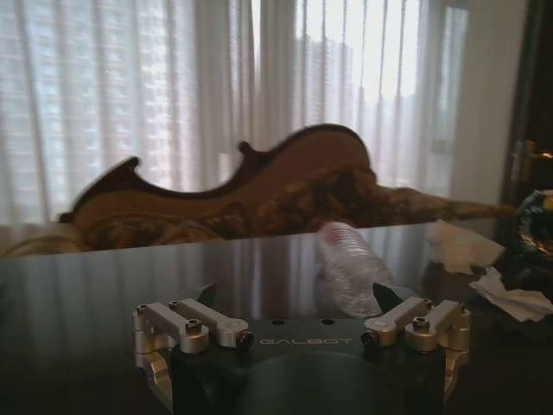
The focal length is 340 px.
The z-distance from the camera to point (243, 47) is 230 cm.
The distance from point (136, 278) to point (495, 98) is 244 cm.
The vector from point (243, 47) to point (361, 89) has a length of 98 cm.
Looking at point (136, 278) and point (70, 240), the one further back is point (70, 240).
The distance from the camera to point (495, 98) comes out to 213 cm.
From the lens, point (233, 79) is about 231 cm away.
The photo places point (361, 89) at a depth of 267 cm.
